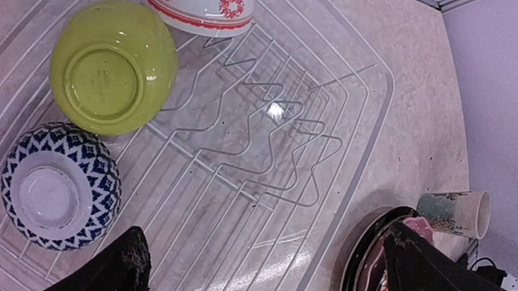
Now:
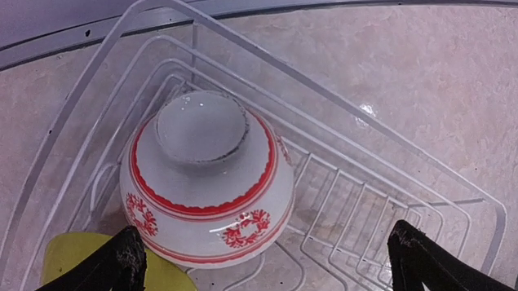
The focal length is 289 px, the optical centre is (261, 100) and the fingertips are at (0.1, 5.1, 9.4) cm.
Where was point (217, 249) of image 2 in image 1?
[213, 11]
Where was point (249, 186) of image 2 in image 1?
out of view
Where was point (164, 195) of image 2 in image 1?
out of view
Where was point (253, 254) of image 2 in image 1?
[228, 33]
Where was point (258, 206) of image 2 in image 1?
out of view
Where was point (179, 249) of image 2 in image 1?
[188, 9]
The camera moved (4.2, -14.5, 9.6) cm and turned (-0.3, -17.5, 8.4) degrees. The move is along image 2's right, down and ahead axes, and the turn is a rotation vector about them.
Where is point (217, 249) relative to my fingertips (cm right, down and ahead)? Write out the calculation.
Same point in image 1: (213, 11)
Lens distortion: too large to triangulate
Depth by eye ≈ 12.9 cm
Right of the camera ≈ -2.2 cm
Down from the camera ≈ 7.4 cm
Offset = (right, down, depth) − fingertips = (-2.2, 7.4, 12.9) − (0.1, 5.1, 9.4) = (-2.3, 2.3, 3.5) cm
Between the fingers? no
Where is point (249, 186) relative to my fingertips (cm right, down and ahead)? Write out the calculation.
Same point in image 1: out of view, so can't triangulate
Depth by eye ≈ 13.5 cm
Right of the camera ≈ -0.6 cm
Down from the camera ≈ 4.2 cm
Offset = (right, down, depth) − fingertips = (-0.6, 4.2, 13.5) − (0.1, 5.1, 9.4) = (-0.7, -0.9, 4.1) cm
Between the fingers? no
